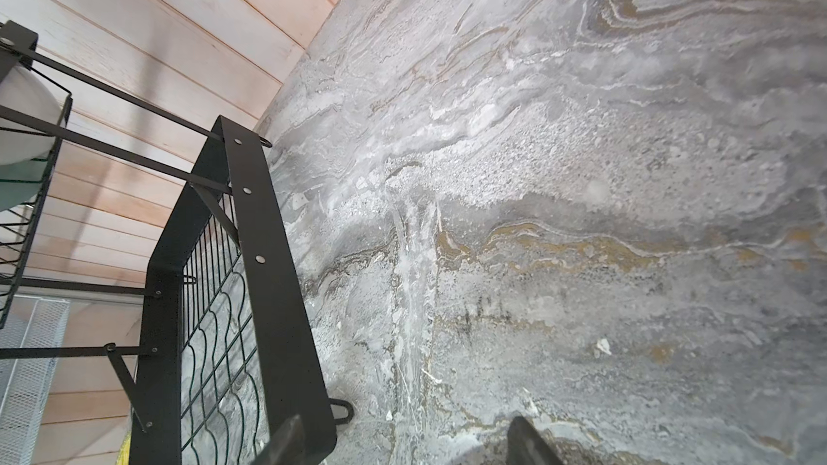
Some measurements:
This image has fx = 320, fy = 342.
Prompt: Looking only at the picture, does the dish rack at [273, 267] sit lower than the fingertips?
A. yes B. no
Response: B

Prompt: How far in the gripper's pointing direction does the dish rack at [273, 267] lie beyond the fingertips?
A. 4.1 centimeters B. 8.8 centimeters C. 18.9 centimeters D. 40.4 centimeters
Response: C

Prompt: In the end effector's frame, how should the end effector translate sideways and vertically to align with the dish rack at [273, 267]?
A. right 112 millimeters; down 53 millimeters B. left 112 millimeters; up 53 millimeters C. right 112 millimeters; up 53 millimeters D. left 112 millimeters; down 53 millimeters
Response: D

